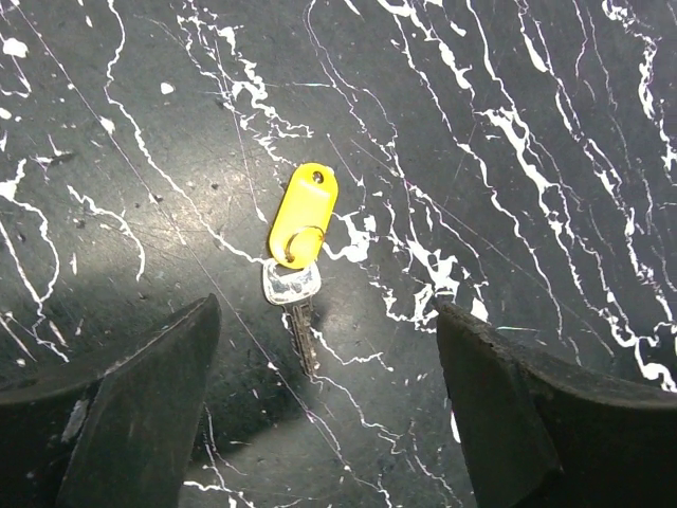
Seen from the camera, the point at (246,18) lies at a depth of 0.18m.
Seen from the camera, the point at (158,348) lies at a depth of 0.10m.
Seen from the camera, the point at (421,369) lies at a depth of 0.20m.
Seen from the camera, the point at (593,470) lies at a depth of 0.06m.
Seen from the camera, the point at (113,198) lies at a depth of 0.15m.
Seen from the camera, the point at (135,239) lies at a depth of 0.15m.
